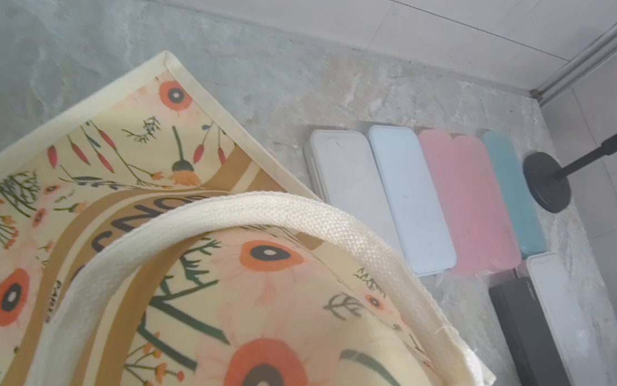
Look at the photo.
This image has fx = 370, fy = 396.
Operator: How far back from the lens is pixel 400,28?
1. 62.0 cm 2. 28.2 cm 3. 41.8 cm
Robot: 1
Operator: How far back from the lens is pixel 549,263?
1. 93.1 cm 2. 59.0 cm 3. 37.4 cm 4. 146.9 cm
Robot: 2
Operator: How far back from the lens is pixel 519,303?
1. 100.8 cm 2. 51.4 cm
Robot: 2
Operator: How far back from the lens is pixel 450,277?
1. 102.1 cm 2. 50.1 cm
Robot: 2
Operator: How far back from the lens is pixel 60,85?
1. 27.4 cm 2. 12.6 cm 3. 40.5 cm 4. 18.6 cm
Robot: 3
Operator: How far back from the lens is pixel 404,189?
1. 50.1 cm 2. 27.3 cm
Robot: 1
